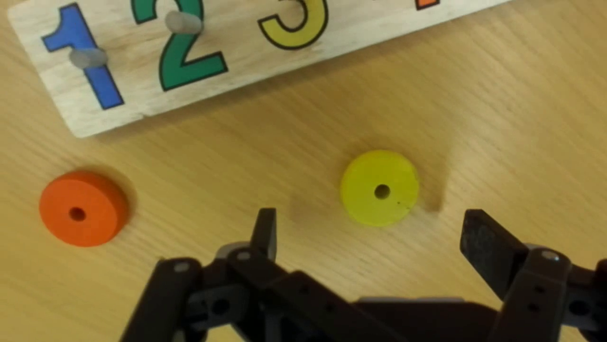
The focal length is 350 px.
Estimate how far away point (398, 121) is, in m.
0.160
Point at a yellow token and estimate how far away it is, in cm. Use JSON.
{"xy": [379, 187], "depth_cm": 16.4}
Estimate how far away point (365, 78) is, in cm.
15.4
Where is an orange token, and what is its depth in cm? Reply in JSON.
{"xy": [84, 209], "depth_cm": 16.2}
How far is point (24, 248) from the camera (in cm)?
17.9
